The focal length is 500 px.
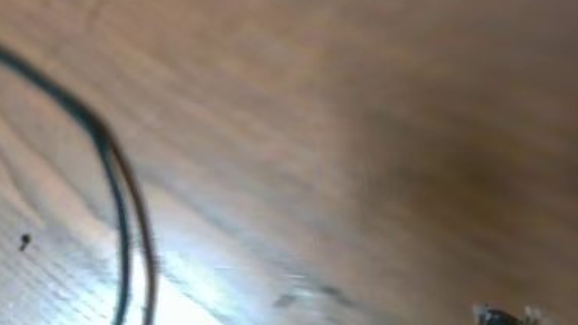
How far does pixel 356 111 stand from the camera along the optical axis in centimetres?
17.8

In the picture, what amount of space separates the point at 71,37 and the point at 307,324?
15.3 centimetres

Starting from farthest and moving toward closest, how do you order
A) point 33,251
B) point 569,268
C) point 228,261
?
point 33,251, point 228,261, point 569,268

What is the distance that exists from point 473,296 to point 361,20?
0.098m

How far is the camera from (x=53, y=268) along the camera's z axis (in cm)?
20.2

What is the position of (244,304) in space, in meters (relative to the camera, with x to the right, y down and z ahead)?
(-0.017, 0.052, 0.182)

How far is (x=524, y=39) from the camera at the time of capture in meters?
0.168

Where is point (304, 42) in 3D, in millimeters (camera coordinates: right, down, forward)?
(5, -43, 184)

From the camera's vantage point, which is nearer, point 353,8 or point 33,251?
point 353,8

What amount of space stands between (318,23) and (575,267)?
111 millimetres

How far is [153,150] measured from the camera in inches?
7.66

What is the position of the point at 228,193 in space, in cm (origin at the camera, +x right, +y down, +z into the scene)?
(-2.3, 1.2, 18.6)

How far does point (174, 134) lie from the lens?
193 millimetres

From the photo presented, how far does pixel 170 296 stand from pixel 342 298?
0.216 feet

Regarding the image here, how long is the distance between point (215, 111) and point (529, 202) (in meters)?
0.108

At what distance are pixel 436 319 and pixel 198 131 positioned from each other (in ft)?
0.347

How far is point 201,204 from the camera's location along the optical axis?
0.618ft

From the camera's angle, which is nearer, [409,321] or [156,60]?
[409,321]

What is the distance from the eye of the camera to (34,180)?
0.207 metres

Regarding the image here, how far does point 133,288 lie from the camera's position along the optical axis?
0.193m

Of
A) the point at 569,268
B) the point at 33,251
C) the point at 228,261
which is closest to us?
the point at 569,268

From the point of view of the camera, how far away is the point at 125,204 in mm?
196
